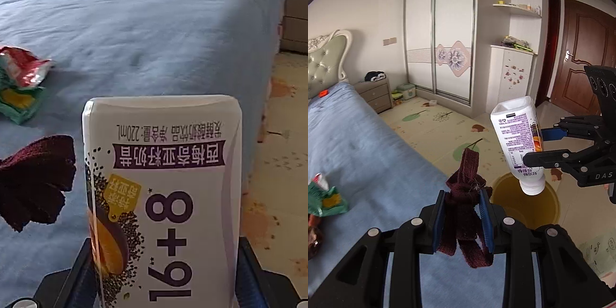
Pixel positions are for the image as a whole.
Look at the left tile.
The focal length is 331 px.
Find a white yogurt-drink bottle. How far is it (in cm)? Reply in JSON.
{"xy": [164, 178], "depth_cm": 9.3}
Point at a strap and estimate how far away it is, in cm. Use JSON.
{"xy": [36, 178], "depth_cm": 16.1}
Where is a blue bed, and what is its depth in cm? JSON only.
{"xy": [138, 29], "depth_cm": 54.6}
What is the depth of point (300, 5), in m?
1.44
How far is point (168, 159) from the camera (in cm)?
9.2
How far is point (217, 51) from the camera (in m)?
0.48
